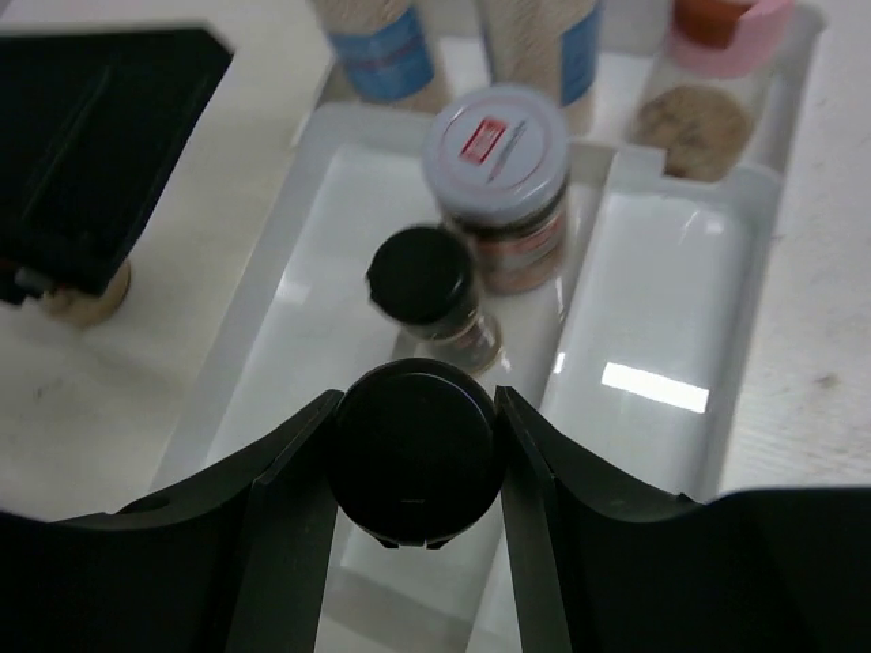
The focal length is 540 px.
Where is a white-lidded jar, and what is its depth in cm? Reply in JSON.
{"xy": [497, 146], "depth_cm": 21.9}
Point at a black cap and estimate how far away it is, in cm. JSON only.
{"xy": [415, 468], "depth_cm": 11.2}
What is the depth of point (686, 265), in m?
0.283
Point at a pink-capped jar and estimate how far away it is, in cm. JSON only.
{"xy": [702, 102], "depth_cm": 24.3}
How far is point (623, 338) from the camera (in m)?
0.280
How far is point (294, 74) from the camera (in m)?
0.394
